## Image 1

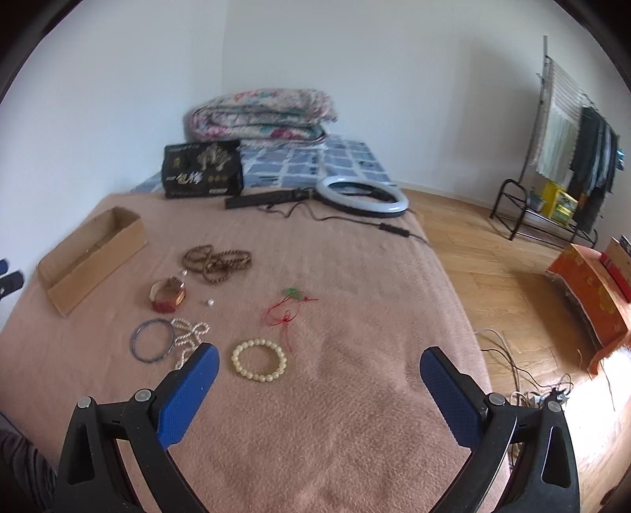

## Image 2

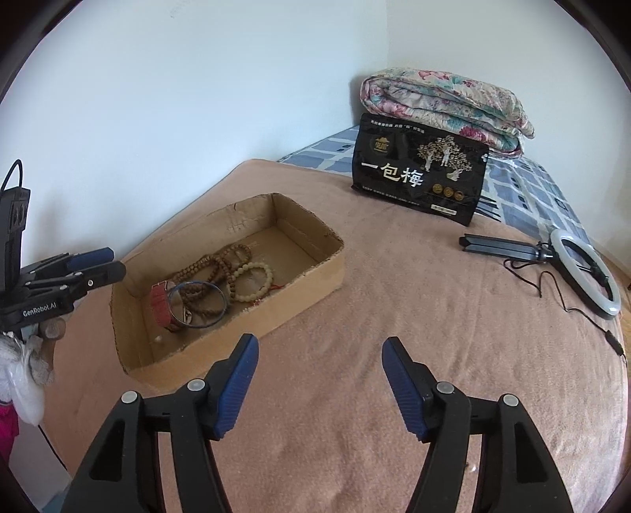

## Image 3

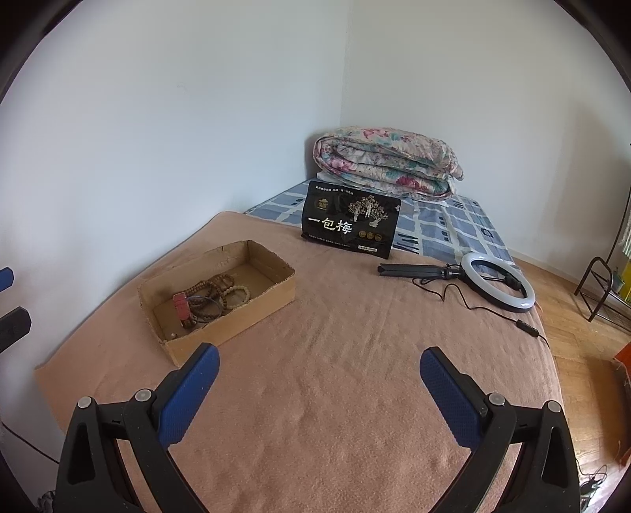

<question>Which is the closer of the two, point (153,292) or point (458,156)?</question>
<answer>point (153,292)</answer>
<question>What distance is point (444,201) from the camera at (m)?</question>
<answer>1.125 metres</answer>
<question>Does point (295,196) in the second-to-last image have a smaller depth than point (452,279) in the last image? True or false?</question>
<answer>true</answer>
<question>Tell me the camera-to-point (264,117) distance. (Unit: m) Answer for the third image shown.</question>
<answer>0.757 metres</answer>
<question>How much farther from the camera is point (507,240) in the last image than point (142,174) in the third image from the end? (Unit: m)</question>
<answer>0.609 metres</answer>
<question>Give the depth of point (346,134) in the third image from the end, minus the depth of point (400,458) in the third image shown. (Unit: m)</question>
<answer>1.247 metres</answer>
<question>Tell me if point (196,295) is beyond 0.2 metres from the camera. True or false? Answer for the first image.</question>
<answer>true</answer>
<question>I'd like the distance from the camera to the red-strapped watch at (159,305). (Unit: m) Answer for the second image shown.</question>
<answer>0.207 metres</answer>
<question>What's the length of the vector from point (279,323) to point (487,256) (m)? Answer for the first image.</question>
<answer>1.291 metres</answer>
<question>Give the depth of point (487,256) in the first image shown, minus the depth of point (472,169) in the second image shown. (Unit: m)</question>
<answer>0.792 metres</answer>
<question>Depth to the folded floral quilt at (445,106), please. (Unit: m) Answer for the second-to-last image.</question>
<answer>0.690 metres</answer>
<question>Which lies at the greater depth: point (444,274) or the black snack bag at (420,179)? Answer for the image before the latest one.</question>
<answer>the black snack bag at (420,179)</answer>
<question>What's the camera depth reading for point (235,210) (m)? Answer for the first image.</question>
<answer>0.541 metres</answer>
